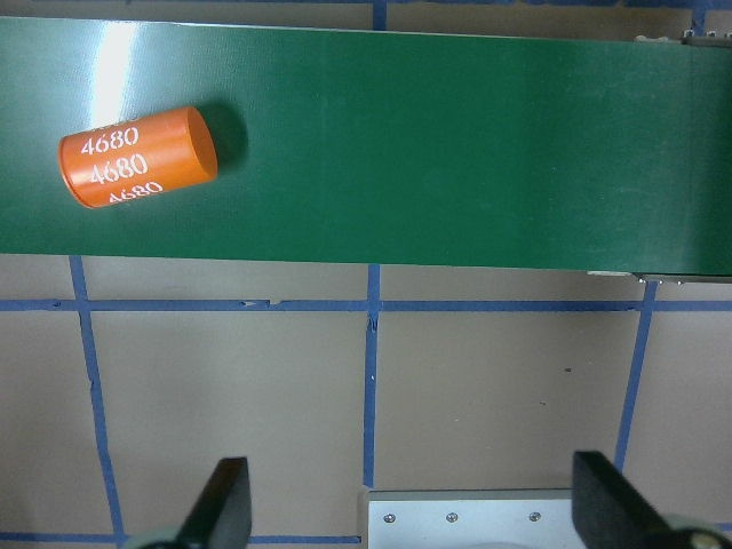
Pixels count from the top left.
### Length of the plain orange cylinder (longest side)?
9.0 cm

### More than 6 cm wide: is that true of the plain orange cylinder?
nope

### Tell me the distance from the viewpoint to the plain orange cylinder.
31.2 cm

